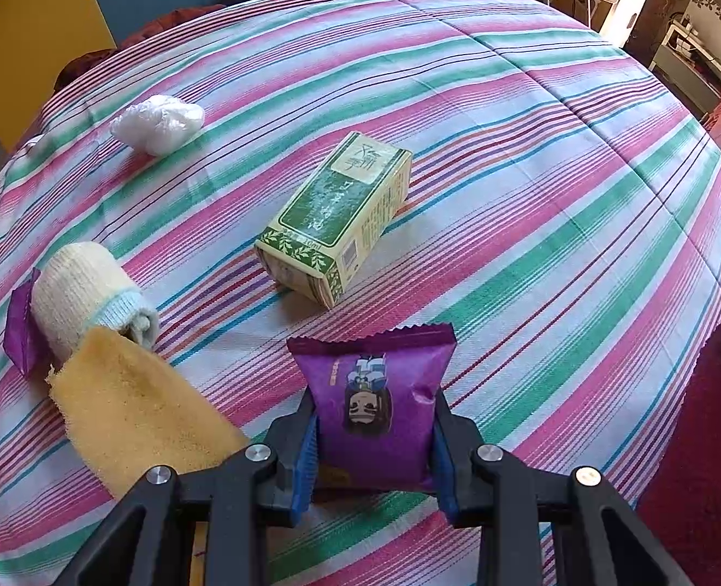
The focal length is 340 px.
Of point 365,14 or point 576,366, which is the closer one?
point 576,366

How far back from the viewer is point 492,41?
0.739 feet

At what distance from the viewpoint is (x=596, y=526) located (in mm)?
43

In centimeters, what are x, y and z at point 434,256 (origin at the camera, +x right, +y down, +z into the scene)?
(3.2, -1.6, 14.5)

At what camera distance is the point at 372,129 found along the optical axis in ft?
0.584

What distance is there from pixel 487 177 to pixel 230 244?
13.6 cm

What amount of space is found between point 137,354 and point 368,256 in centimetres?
10.1

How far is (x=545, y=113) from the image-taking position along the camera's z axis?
0.183m

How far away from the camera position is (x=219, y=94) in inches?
7.91

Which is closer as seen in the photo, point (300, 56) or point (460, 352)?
point (460, 352)

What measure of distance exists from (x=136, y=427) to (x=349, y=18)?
34.9cm

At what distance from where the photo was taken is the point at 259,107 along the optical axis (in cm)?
19.1

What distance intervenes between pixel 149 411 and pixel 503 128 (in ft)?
0.747

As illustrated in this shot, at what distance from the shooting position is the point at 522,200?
0.515ft

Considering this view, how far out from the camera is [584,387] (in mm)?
118

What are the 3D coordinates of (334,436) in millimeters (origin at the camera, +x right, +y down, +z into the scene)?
(-8, 41, 90)

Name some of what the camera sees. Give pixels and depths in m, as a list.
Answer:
- purple snack packet (373, 399): 0.092 m
- yellow sponge (135, 410): 0.079 m
- rolled cream towel (84, 294): 0.103 m
- striped tablecloth (544, 191): 0.158 m
- green tea box (335, 224): 0.120 m
- white plastic wad (157, 123): 0.158 m

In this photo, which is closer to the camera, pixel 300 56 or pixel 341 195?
pixel 341 195
